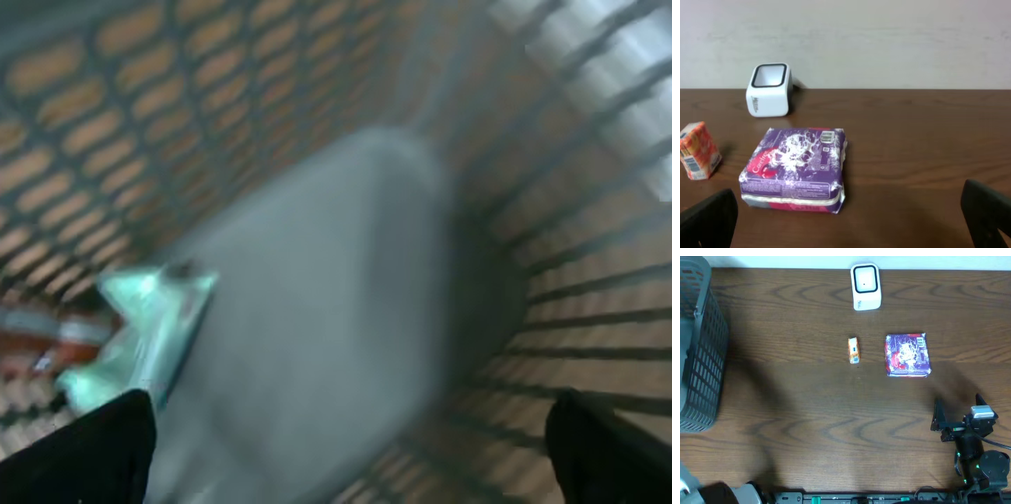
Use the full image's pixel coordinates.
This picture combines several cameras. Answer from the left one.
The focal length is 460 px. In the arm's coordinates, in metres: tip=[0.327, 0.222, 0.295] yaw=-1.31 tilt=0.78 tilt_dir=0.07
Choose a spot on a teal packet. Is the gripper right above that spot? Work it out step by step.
Teal packet: pixel (150, 336)
Spot straight below the gripper: (282, 400)
Error right in the image ≈ -0.094 m
Error up in the image ≈ 0.041 m
Image right, in the arm's axes = (cos(yaw), sin(yaw)) = (cos(-1.31), sin(-1.31)) = (0.258, -0.966)
Image up, in the arm's axes = (-sin(yaw), cos(yaw)) = (0.966, 0.258)
Move = error right × image right + error up × image up = -0.094 × (0.258, -0.966) + 0.041 × (0.966, 0.258) = (0.015, 0.101) m
Target = tip + move = (0.327, 0.222) + (0.015, 0.101) = (0.342, 0.323) m
Length of the move = √(0.015² + 0.101²) = 0.102 m
Lined up (within 0.02 m)? 0.102 ≥ 0.02, so no
